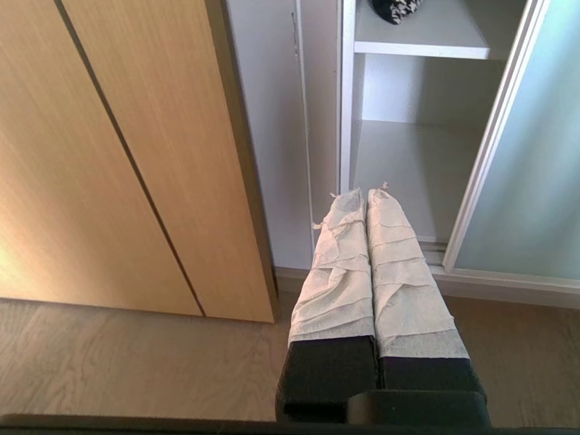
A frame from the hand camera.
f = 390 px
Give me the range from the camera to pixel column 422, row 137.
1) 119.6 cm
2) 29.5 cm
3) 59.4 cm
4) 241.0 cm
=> 1
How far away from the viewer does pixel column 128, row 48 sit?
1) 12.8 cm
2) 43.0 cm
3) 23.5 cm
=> 2
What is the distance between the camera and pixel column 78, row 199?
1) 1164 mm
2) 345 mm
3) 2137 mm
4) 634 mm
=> 4
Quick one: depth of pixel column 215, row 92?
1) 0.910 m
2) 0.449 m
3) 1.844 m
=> 2
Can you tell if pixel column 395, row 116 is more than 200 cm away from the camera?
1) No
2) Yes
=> 1
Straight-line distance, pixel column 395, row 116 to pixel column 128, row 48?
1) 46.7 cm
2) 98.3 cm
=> 2
